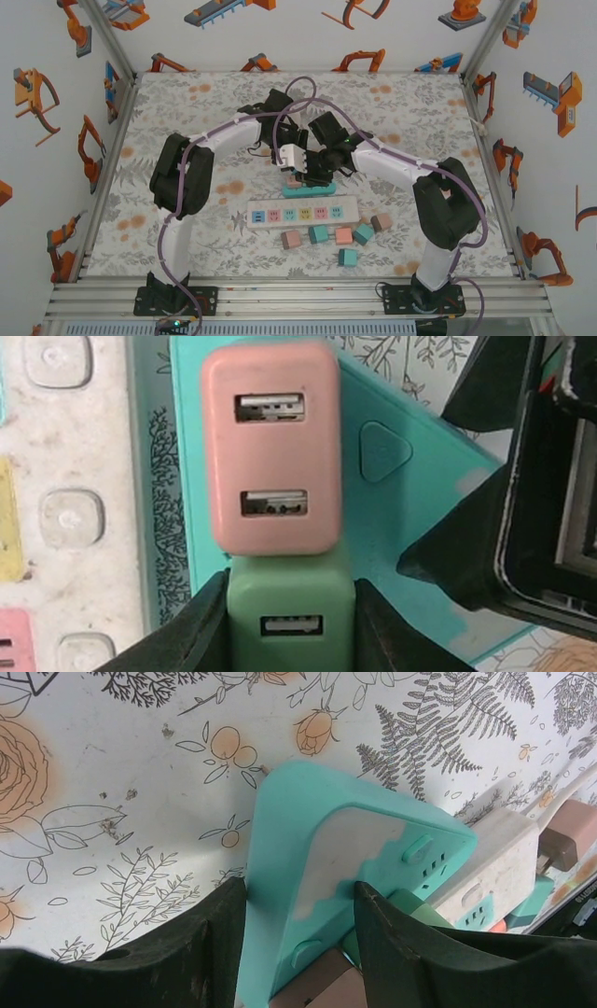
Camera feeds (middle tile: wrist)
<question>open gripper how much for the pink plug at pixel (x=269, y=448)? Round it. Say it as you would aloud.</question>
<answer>one inch</answer>
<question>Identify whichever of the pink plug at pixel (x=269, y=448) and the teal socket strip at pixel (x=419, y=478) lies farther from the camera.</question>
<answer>the teal socket strip</answer>
